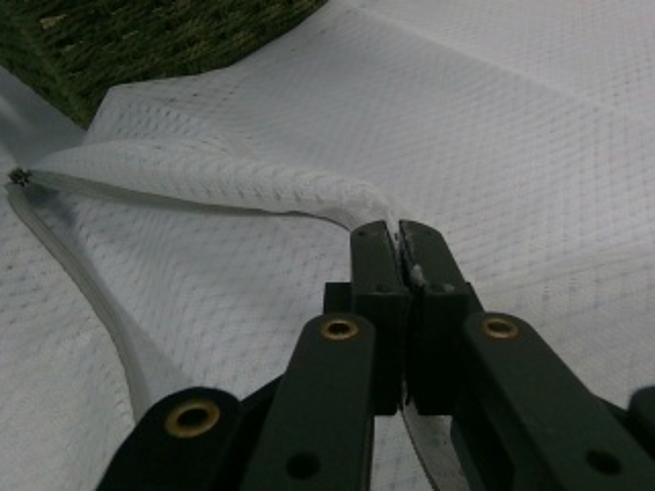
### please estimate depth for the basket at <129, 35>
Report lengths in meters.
approx. 0.229 meters

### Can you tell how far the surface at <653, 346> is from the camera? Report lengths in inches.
approx. 4.9 inches

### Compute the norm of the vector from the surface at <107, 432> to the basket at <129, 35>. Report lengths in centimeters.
approx. 18.8 centimeters

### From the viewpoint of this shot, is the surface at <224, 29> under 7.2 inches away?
no

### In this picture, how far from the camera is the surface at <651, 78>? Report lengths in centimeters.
approx. 21.3 centimeters

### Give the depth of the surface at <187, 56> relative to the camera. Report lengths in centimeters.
approx. 25.3 centimeters

